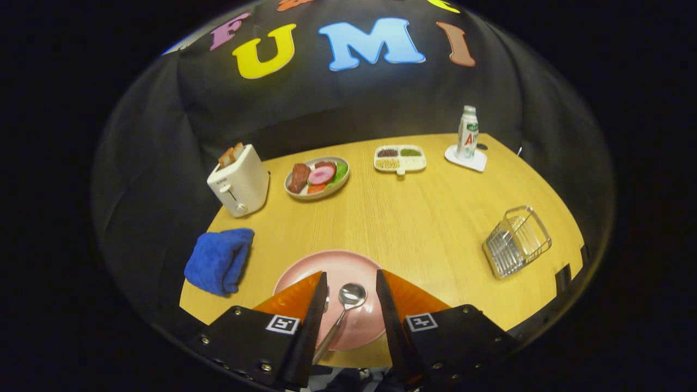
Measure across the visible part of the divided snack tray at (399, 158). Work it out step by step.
Actual span ≈ 16.5 cm
Opposite edges: (373, 160), (426, 160)
Span in the image = 426 − 373 = 53 px
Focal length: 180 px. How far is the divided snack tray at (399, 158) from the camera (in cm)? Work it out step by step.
Depth = focal length × actual span / span in the image = 180 × 16.5 / 53 = 56.0 cm
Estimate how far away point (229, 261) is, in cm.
29.0
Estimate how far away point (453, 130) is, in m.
0.65
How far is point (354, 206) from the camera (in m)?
0.43
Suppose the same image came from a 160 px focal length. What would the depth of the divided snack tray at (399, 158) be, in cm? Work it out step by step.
Depth = focal length × actual span / span in the image = 160 × 16.5 / 53 = 49.8 cm
